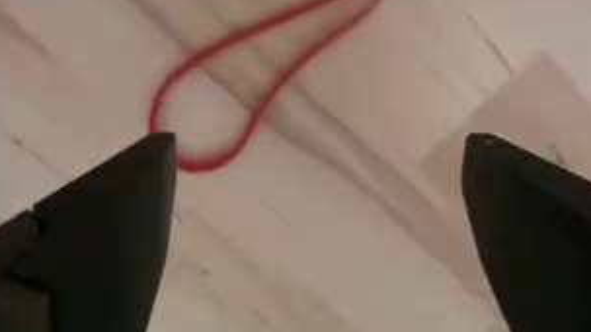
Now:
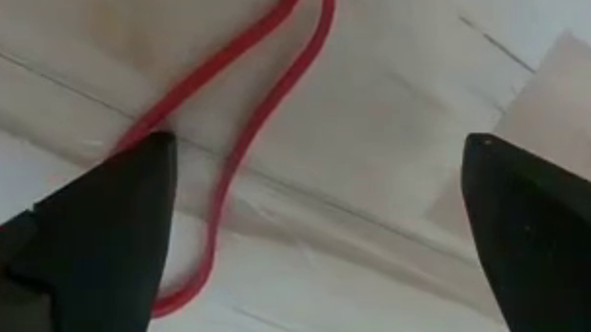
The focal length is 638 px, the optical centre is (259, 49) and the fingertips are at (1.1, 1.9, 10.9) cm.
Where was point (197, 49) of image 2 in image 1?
out of view
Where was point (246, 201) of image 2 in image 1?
[285, 108]
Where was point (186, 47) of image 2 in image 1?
out of view
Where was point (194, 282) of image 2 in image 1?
[230, 153]
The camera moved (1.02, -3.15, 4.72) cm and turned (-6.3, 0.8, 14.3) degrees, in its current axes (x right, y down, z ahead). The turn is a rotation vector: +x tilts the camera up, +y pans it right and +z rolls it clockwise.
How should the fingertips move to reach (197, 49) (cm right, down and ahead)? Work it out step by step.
Same point in image 1: out of view, so can't triangulate
Estimated depth ≈ 10.6 cm
Right of the camera = (x − centre x) × depth ÷ focal length = (197 − 259) × 10.6 ÷ 638 = -1.0 cm
Down from the camera = (y − centre y) × depth ÷ focal length = (49 − 49) × 10.6 ÷ 638 = 0.0 cm
From the fingertips = (right, down, depth) − fingertips = (-1.0, 0.0, 10.6) − (1.1, 1.9, 10.9) = (-2.1, -1.9, -0.3) cm
Between the fingers? no
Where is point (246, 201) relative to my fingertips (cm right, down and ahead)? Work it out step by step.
Same point in image 1: (285, 108)
Lens distortion: small
Corrected for the turn = (285, 108) rotated by (6.3, -0.8, -14.3) degrees = (281, 31)
Shift in y = 31 − 201 = -170 px
Pixels from centre = 31 − 49 = -18 px
Depth = (focal length × move down − pixels from centre × move ahead) ÷ shift = (638 × (-3.15) − (-18) × 4.72) ÷ (-170) = (-2009.7 − (-84.96)) ÷ (-170) = -1924.74 ÷ (-170) = 11.3 cm
Right of the camera = (x − centre x) × depth ÷ focal length = (246 − 259) × 11.3 ÷ 638 = -0.2 cm
Down from the camera = (y − centre y) × depth ÷ focal length = (201 − 49) × 11.3 ÷ 638 = 2.7 cm
From the fingertips = (right, down, depth) − fingertips = (-0.2, 2.7, 11.3) − (1.1, 1.9, 10.9) = (-1.3, 0.8, 0.4) cm
Between the fingers? yes
